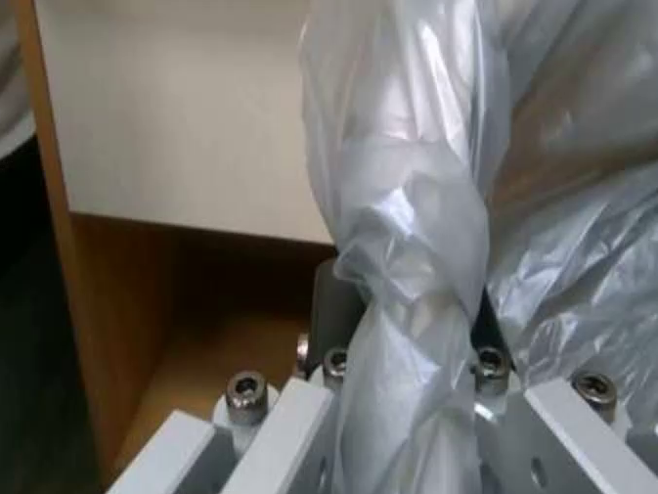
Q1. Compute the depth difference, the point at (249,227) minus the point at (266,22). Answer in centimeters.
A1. It's 5.7 centimetres farther away.

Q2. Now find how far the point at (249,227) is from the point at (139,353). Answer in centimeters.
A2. Roughly 21.5 centimetres in a straight line.

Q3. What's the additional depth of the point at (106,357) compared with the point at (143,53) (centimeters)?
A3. I'd say 12.4 centimetres.

